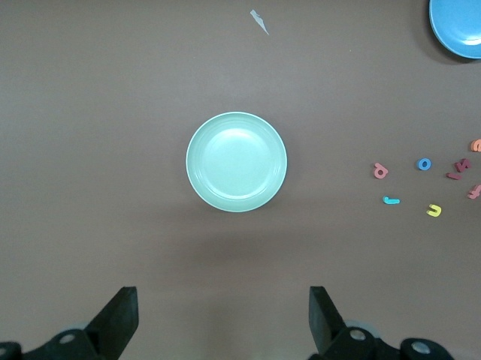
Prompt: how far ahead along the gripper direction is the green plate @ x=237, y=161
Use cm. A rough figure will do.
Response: 43 cm

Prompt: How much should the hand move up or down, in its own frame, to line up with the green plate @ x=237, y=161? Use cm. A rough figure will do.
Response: up by 7 cm

